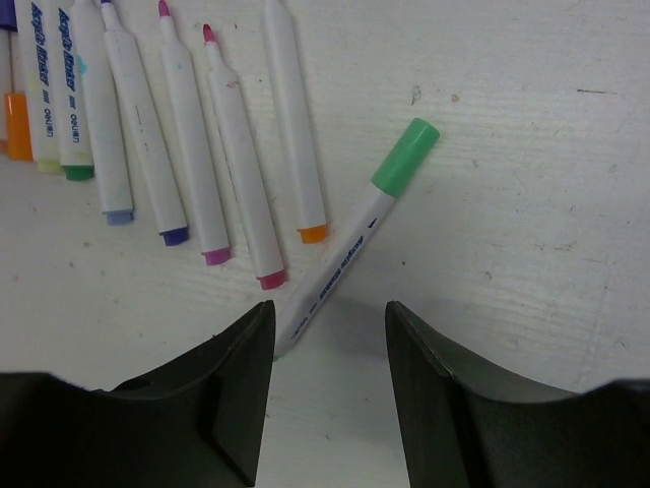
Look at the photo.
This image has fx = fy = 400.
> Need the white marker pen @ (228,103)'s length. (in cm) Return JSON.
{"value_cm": 11.2}
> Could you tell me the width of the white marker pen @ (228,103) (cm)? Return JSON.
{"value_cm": 1.2}
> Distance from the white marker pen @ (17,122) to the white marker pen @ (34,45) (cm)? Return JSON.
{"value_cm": 3.6}
